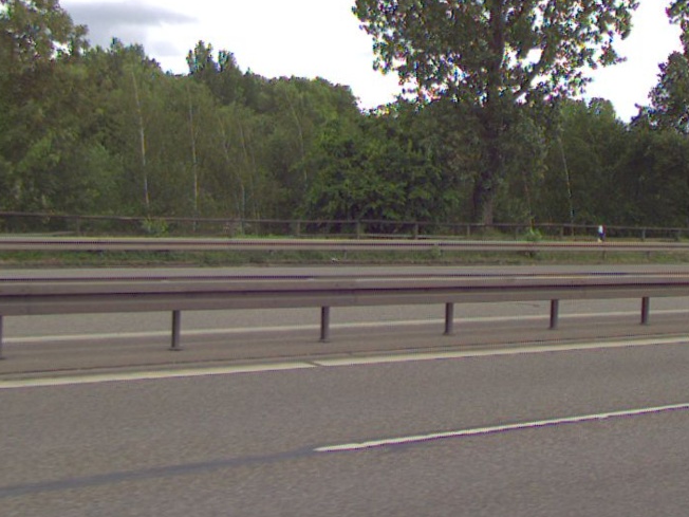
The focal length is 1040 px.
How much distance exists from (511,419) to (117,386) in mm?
3071

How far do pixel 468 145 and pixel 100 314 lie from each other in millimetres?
33638

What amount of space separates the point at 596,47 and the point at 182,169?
726 inches

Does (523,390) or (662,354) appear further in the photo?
(662,354)

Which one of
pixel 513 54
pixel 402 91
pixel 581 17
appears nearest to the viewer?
pixel 581 17

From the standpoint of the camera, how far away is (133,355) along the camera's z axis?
1010 cm

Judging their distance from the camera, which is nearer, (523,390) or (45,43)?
(523,390)

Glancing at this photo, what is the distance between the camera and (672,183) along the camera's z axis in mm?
55084

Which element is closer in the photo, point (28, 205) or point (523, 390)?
point (523, 390)

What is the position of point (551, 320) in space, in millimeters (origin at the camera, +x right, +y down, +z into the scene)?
(2841, 815, 14605)

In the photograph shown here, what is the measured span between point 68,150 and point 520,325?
2755 centimetres

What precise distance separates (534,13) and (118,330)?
3963cm

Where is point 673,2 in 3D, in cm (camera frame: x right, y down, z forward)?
(1992, -1493, 6387)

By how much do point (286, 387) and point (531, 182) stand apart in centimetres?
4731

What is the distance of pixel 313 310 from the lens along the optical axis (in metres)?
14.7

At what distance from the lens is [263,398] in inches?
311

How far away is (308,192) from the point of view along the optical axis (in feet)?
143

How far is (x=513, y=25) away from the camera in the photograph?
151 feet

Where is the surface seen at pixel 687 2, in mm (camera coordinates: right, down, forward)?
(19779, -14243, 60799)

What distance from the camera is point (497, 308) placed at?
16049 millimetres

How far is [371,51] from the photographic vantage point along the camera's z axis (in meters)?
46.1

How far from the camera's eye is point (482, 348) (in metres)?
11.6

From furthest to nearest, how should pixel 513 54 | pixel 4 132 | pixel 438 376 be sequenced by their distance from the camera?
pixel 513 54 → pixel 4 132 → pixel 438 376
